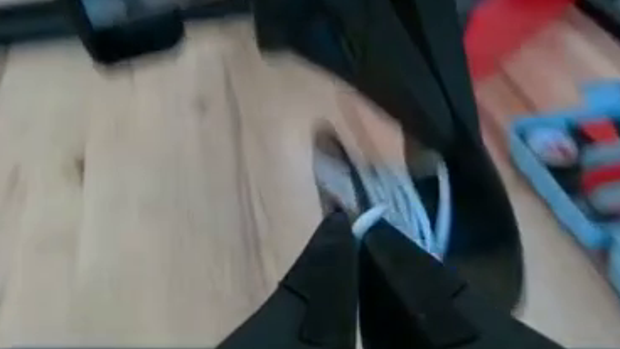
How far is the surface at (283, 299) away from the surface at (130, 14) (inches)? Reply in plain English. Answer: The segment joining the surface at (283, 299) and the surface at (130, 14) has a length of 5.2 inches.
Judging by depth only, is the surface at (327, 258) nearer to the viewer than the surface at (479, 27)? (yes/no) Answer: Yes
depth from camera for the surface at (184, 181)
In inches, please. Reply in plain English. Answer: The range from the camera to the surface at (184, 181) is 16.4 inches.
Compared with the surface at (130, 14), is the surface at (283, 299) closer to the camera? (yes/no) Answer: Yes
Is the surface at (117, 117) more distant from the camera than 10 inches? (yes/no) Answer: Yes
